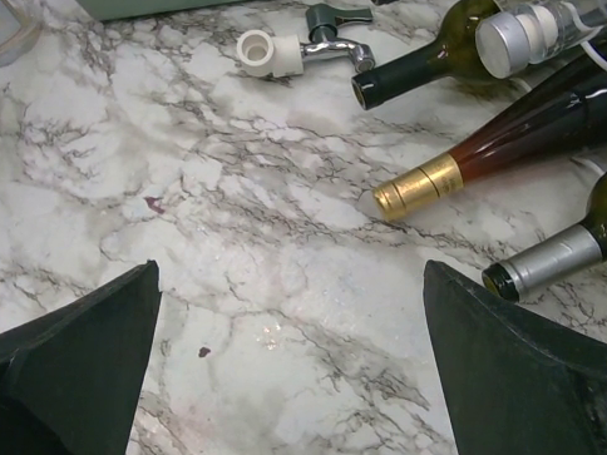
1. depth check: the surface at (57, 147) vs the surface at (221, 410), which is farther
the surface at (57, 147)
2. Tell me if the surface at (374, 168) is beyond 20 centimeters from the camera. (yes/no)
yes
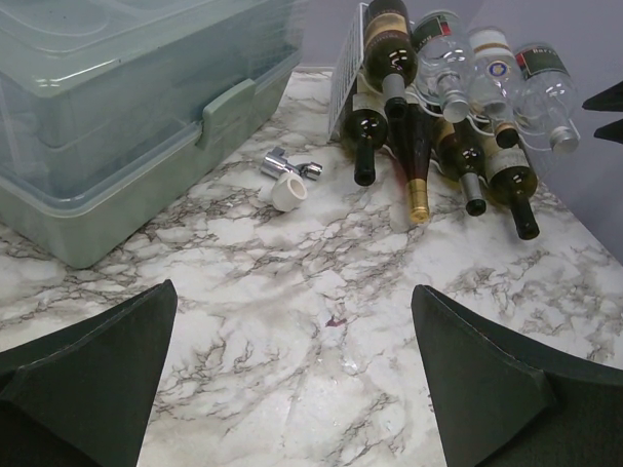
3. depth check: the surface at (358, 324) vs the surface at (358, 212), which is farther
the surface at (358, 212)
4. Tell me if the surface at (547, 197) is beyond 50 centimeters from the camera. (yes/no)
yes
